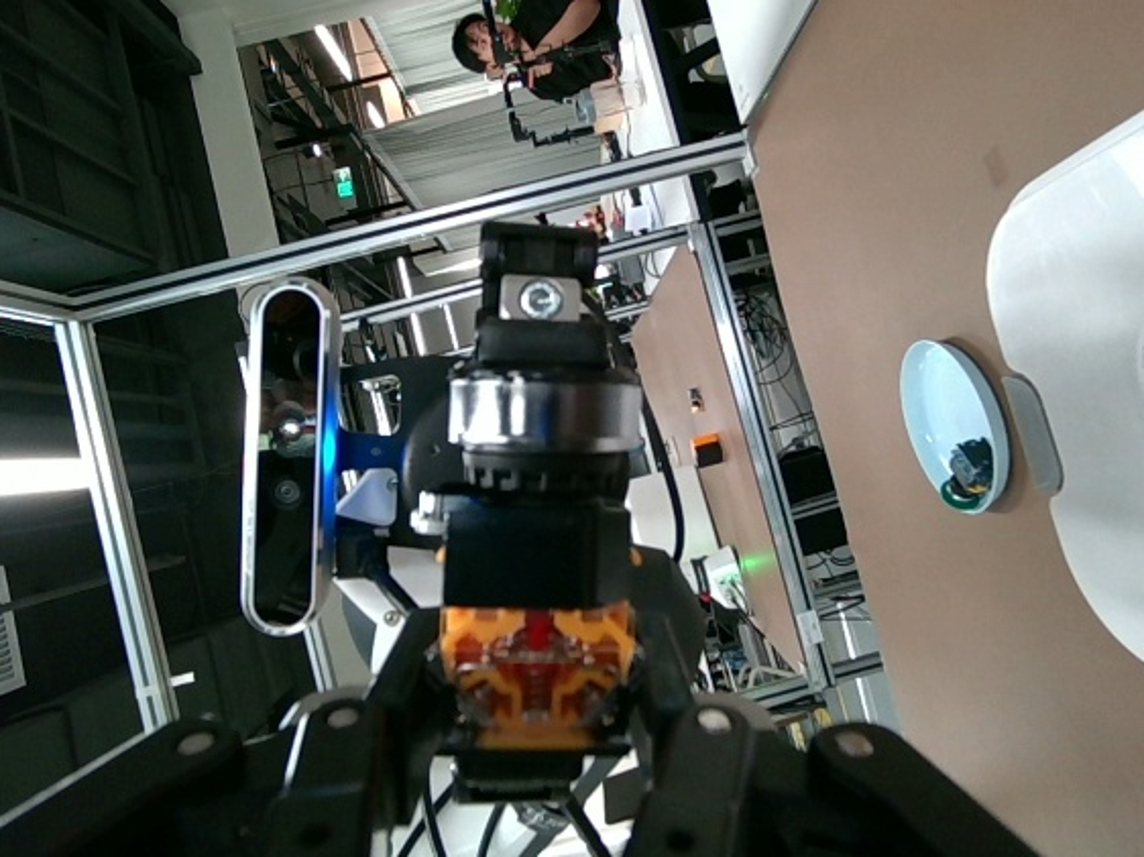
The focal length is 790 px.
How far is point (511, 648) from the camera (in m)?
0.131
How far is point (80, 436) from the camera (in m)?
1.262
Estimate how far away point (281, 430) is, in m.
0.266
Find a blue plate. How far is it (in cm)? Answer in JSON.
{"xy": [953, 426], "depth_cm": 81.1}
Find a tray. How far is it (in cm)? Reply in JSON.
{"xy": [1122, 391], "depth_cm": 32.9}
